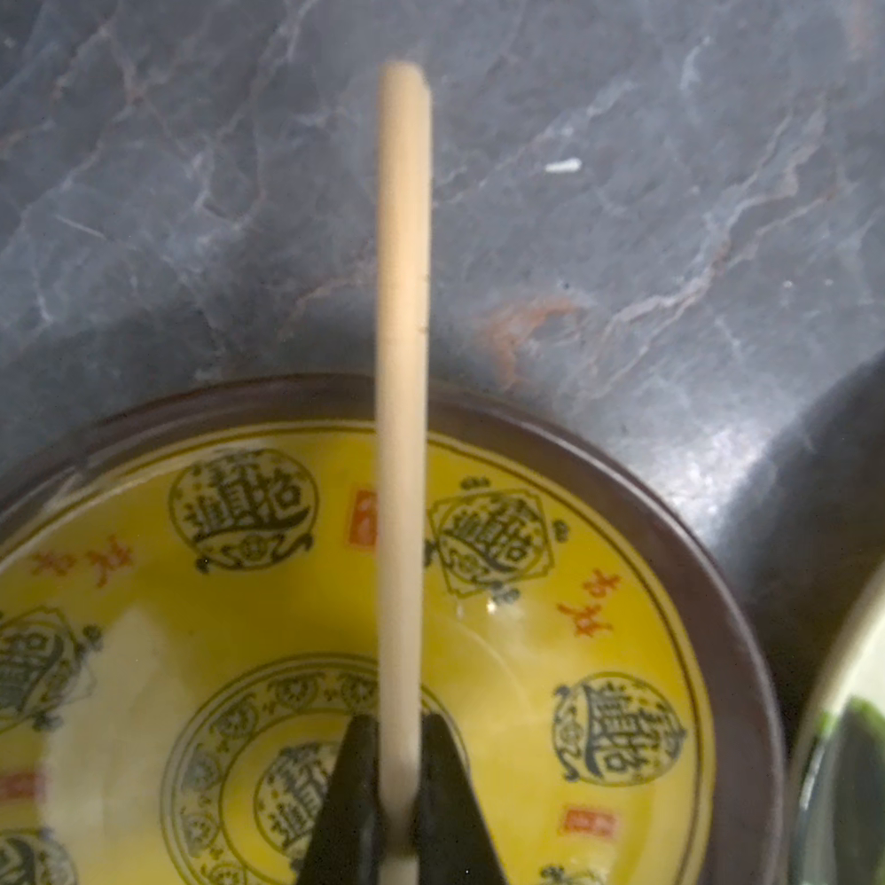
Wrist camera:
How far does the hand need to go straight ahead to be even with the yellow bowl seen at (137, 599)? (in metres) The yellow bowl seen at (137, 599): 0.008 m.
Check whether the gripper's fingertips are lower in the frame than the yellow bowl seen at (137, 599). Yes.
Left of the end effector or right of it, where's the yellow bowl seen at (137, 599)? Left!
